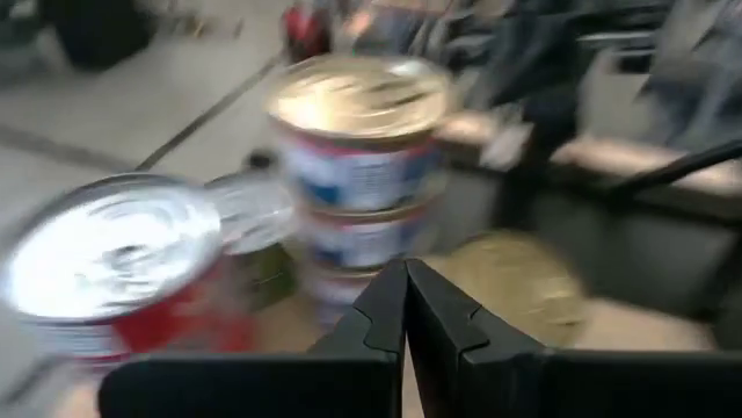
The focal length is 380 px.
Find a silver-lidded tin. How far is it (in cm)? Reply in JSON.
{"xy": [359, 108], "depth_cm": 15.9}
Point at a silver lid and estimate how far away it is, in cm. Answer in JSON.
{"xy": [122, 239], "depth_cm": 15.7}
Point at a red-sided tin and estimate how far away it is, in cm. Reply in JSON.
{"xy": [119, 297], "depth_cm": 13.9}
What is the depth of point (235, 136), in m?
2.135
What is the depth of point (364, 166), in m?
0.152
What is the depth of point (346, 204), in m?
0.165
